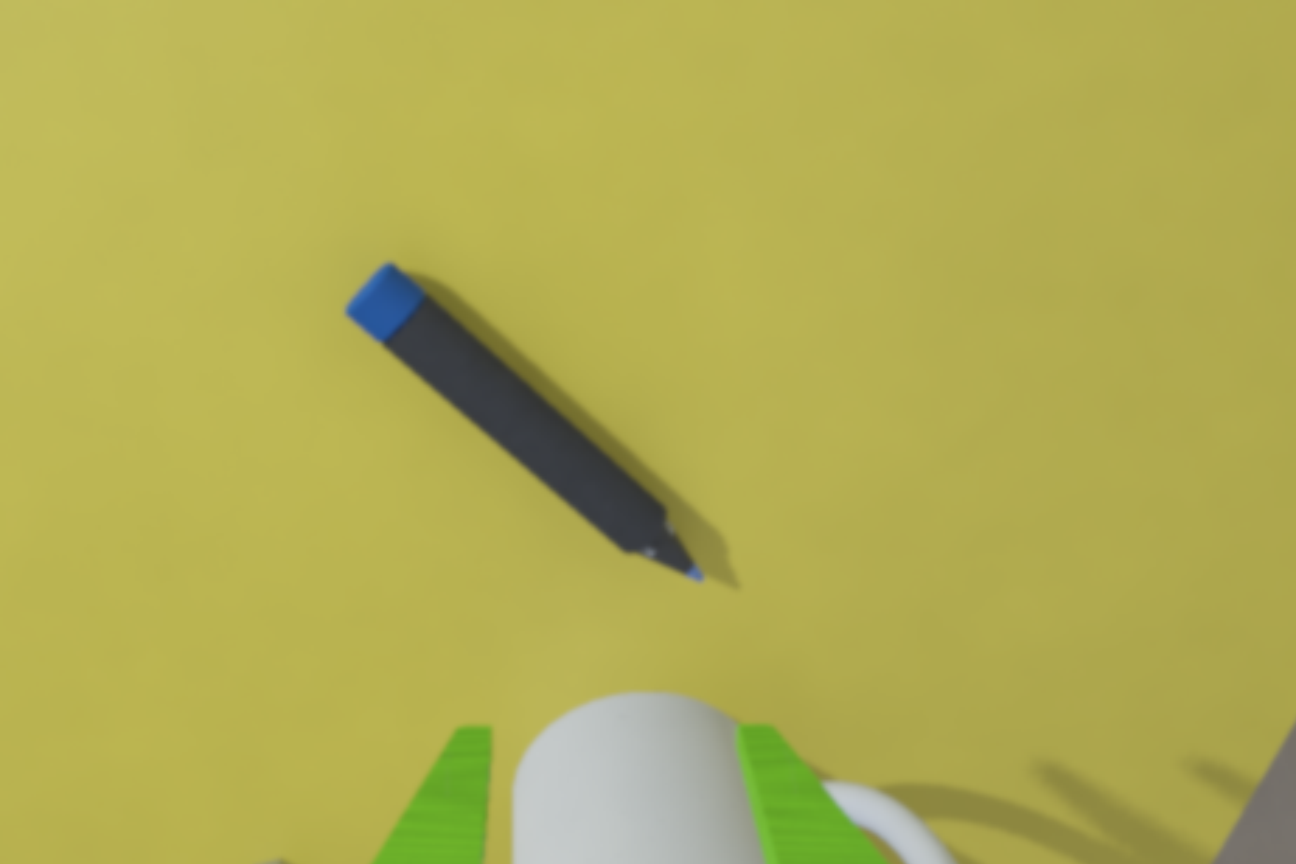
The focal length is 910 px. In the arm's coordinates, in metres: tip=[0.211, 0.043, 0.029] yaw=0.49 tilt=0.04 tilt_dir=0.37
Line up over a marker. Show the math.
Marker: at (514, 416)
Where the gripper would land: (575, 461)
Offset right in the image ≈ -0.014 m
Offset up in the image ≈ 0.012 m
Image right, in the arm's axes = (cos(yaw), sin(yaw)) = (cos(0.49), sin(0.49)) = (0.882, 0.471)
Image up, in the arm's axes = (-sin(yaw), cos(yaw)) = (-0.471, 0.882)
Move = offset right × image right + offset up × image up = -0.014 × (0.882, 0.471) + 0.012 × (-0.471, 0.882) = (-0.018, 0.004) m
New position = tip + move = (0.211, 0.043) + (-0.018, 0.004) = (0.193, 0.047) m
Distance to move = √((-0.018)² + 0.004²) = 0.018 m
Lined up before the move (within 0.02 m)? 0.018 < 0.02, so yes
